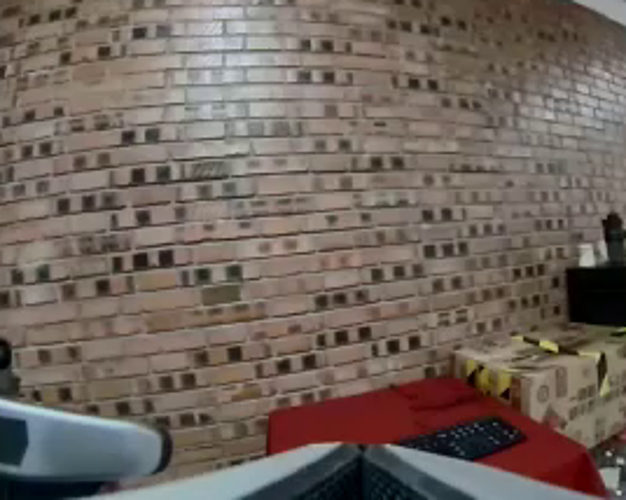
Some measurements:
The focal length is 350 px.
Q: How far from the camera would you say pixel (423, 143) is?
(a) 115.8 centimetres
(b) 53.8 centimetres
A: a
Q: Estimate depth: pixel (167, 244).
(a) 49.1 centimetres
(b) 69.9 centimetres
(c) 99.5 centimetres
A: c
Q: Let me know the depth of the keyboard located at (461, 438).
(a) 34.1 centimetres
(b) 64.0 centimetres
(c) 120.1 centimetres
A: b
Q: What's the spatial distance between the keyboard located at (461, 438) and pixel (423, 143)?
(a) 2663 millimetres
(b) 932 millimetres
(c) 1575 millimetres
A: b
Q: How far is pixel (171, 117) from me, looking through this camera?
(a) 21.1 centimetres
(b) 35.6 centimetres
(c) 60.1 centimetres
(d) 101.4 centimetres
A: d
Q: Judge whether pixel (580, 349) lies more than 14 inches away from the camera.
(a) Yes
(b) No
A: a
